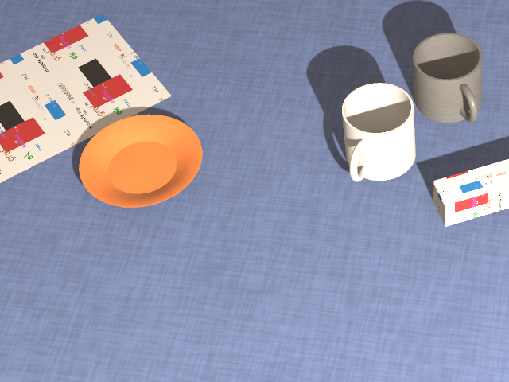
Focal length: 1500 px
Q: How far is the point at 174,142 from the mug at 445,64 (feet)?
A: 1.2 feet.
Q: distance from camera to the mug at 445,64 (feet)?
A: 6.6 feet.
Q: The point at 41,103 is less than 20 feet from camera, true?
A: Yes.
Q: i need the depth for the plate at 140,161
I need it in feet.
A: 6.5 feet.
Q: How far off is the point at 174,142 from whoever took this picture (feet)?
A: 6.5 feet.
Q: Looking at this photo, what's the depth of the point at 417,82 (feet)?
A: 6.4 feet.
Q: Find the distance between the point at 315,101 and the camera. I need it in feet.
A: 6.6 feet.
